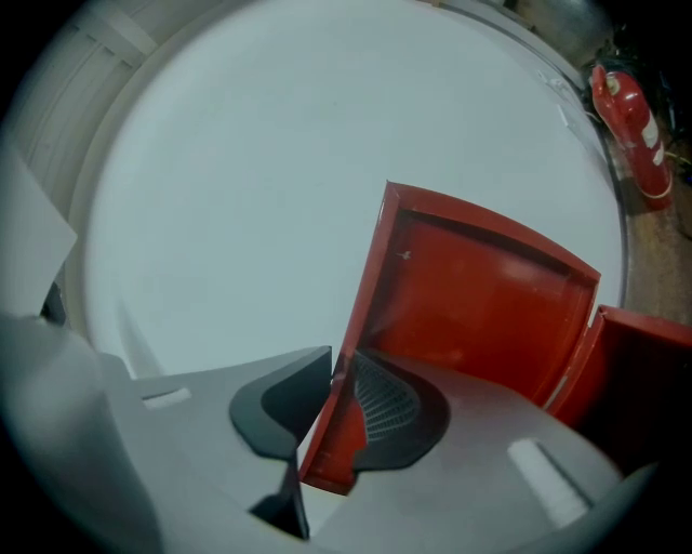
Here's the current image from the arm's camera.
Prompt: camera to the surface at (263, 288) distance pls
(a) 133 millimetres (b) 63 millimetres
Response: a

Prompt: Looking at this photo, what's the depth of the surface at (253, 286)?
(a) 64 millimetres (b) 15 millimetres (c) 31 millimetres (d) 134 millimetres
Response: d

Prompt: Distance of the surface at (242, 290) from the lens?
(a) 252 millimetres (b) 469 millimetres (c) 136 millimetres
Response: c

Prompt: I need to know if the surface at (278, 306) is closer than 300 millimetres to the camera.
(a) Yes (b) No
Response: a

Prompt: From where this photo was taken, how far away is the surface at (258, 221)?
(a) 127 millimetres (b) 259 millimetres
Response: a

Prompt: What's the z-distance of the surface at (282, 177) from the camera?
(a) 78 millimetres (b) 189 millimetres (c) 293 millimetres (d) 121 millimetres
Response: d

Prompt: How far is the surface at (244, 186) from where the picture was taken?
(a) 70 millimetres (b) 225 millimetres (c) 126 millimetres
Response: c

